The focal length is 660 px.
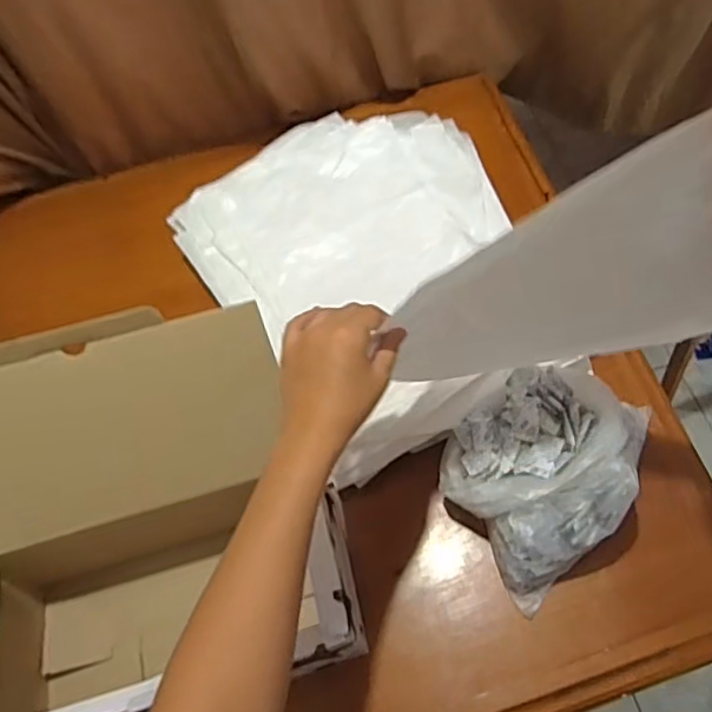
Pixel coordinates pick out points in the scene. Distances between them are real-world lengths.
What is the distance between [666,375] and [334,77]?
0.80m

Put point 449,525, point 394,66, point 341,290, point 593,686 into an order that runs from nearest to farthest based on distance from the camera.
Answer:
point 593,686, point 449,525, point 341,290, point 394,66

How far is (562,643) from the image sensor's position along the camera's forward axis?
543mm

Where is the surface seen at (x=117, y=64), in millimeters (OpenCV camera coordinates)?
(-259, -325, 821)

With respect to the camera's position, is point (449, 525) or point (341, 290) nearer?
point (449, 525)

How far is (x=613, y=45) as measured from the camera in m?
0.81

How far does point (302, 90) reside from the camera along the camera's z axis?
889mm

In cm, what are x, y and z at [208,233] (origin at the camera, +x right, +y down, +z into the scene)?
(-16.0, -13.6, 80.3)

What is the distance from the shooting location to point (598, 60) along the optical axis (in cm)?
84.0

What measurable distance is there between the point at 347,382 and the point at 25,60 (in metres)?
0.58

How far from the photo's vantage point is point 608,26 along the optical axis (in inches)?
31.40

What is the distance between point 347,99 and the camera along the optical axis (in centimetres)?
93.9

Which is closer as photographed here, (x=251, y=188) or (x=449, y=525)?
(x=449, y=525)

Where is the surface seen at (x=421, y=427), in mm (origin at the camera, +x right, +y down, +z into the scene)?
(67, 70, 635)

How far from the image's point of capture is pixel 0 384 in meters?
0.54

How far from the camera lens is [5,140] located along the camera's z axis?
2.826ft

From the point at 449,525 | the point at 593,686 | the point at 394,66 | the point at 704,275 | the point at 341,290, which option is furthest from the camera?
the point at 394,66

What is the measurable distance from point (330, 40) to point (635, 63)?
0.39 metres

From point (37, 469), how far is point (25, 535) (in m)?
0.06

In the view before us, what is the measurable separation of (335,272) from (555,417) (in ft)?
1.01

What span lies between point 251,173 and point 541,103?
45.8cm

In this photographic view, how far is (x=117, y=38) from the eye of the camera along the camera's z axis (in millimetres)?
791

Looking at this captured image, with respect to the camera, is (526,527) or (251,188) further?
(251,188)
